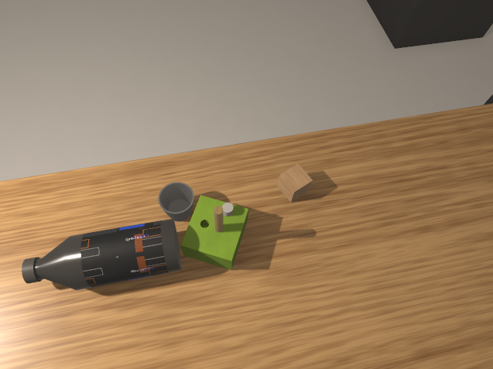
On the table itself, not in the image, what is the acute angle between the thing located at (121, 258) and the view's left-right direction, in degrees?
12

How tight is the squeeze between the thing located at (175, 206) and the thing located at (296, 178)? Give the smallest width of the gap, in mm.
127

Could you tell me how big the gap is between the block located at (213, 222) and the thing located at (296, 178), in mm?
71

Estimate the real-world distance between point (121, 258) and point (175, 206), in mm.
121

